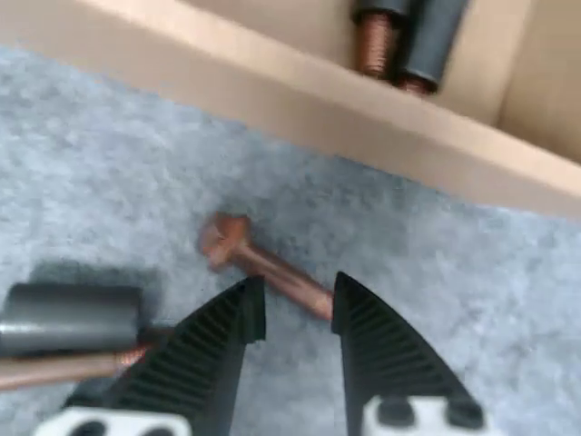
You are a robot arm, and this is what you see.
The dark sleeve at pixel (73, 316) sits 113 millimetres from the camera.
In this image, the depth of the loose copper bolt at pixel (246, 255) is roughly 128 millimetres.
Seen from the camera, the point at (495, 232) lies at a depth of 167 millimetres.
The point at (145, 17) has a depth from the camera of 61 millimetres.
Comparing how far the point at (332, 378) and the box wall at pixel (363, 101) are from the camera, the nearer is the box wall at pixel (363, 101).
